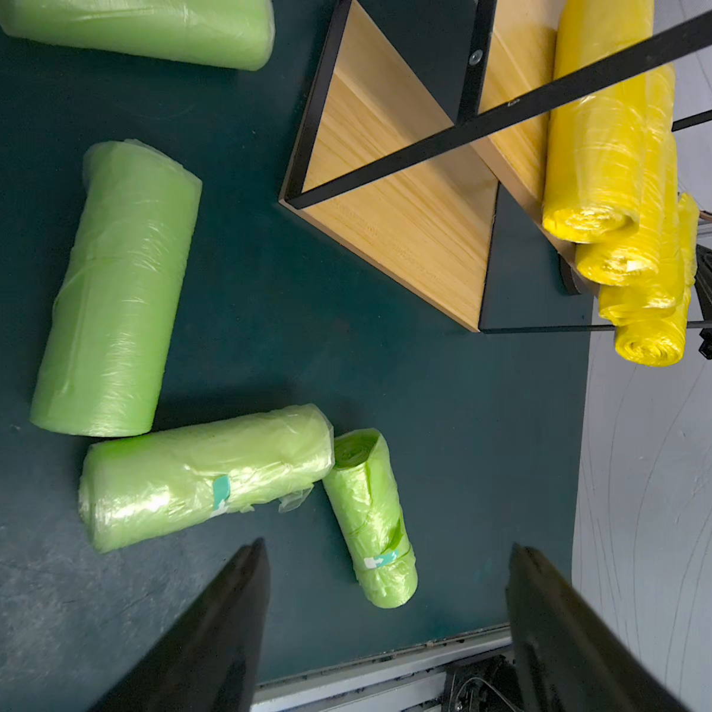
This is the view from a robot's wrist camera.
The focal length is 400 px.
If this image were shown on a transparent display and viewed from its front, is the light green roll at (117,298) to the left or right of the outermost yellow roll at (596,137)? left
Is it untrue that the outermost yellow roll at (596,137) is not right of the light green roll at (117,298)? yes
Scanning the photo bottom row first and moving up, which gets encountered earlier, the light green roll at (117,298) or the outermost yellow roll at (596,137)? the light green roll
